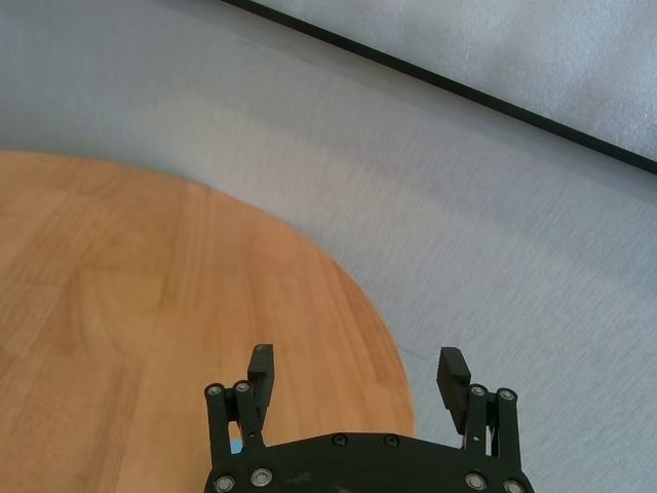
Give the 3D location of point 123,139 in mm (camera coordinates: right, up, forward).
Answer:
(-307, 164, 603)

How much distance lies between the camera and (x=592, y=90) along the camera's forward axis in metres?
0.414

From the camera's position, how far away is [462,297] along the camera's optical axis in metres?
0.552

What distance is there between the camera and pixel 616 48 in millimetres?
396

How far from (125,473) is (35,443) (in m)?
0.054

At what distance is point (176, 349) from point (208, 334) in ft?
0.106

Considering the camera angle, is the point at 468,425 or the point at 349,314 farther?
the point at 349,314

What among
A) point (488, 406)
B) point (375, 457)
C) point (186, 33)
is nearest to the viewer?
point (375, 457)

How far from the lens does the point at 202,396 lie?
293 mm

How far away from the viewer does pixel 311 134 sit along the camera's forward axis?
1.723 ft

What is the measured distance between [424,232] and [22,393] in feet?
1.443

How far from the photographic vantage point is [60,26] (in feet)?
1.836

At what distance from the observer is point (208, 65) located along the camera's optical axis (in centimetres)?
52.6

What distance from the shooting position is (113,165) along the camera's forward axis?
0.551 metres

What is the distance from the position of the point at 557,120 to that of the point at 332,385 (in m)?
0.363

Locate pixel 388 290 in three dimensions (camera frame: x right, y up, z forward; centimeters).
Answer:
(8.6, -5.9, 57.9)

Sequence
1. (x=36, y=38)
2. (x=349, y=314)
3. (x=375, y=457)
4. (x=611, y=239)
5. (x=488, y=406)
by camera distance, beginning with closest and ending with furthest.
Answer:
(x=375, y=457), (x=488, y=406), (x=349, y=314), (x=611, y=239), (x=36, y=38)

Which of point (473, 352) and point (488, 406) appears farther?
point (473, 352)

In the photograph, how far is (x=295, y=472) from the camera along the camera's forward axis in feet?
0.335

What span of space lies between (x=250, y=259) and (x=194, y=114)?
238 mm

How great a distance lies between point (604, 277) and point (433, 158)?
0.837 feet

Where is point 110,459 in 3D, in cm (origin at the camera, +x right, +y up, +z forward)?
(-12.9, -12.4, 23.6)

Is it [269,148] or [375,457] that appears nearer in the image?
[375,457]
